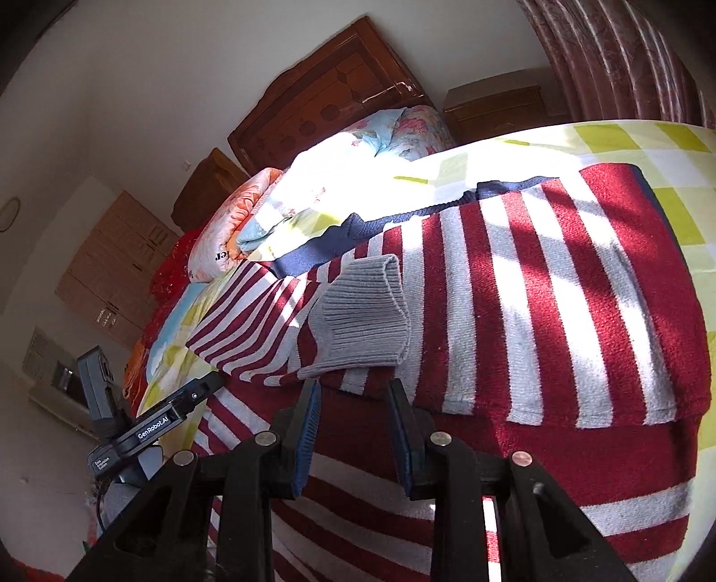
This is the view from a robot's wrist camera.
Depth reading at the spot near <313, 251>?
0.310 meters

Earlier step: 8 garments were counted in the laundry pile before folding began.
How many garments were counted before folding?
8 garments

What's the range from the camera to the nightstand near <496, 108>?
0.781 meters

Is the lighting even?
No, bright sunlight falls in patches across the bed while other areas are in shadow.

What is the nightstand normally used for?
Holding small items beside a bed

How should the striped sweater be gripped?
Pinch the knit gently near an edge and lift slowly so it doesn't stretch or snag.

